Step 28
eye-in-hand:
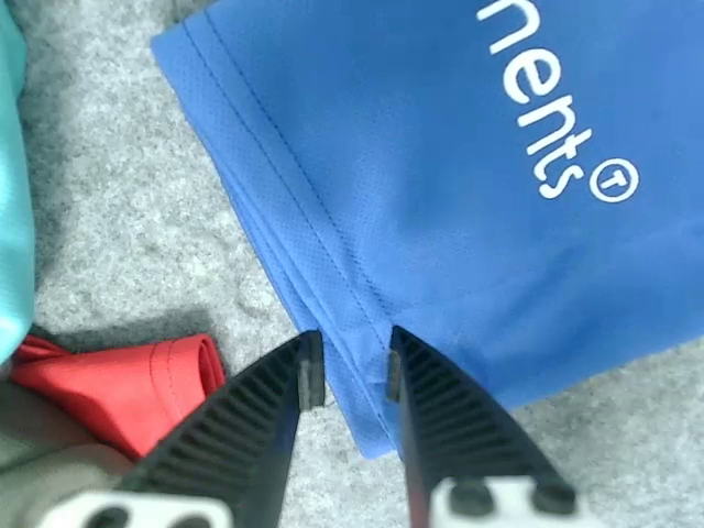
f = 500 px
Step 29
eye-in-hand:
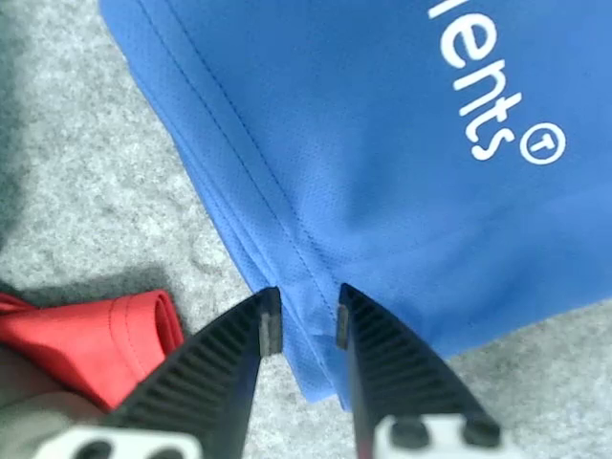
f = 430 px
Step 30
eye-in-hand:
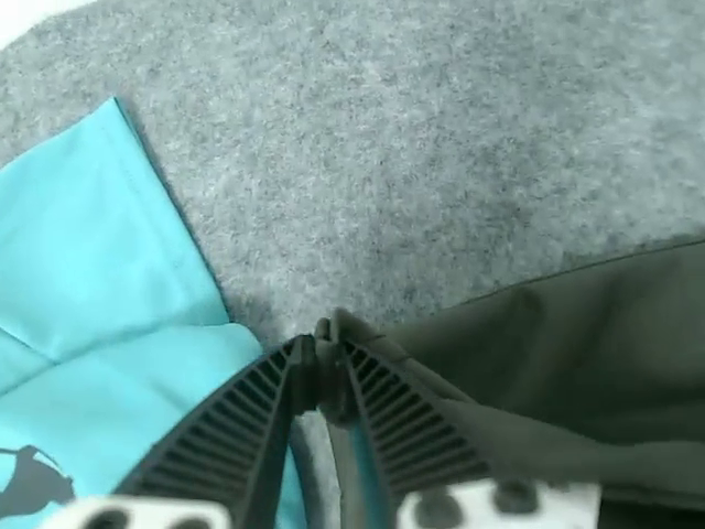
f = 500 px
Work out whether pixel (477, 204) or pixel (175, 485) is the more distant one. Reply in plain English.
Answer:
Pixel (477, 204) is the farther one.
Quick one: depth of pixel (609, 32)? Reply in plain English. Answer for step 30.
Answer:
I'd estimate 6.1 in.
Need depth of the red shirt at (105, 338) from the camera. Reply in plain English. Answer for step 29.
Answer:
Estimated at 5.3 in.
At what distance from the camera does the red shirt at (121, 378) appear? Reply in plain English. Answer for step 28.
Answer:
Maybe 5.8 in.
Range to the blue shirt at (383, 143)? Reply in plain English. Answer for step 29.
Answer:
Approximately 5.3 in.
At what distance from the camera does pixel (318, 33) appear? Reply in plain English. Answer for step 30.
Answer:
About 7.0 in.
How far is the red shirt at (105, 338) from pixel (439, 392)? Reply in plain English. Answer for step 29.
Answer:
Around 3.9 in, point to point.
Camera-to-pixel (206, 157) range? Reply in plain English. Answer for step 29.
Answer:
Close to 5.2 in.
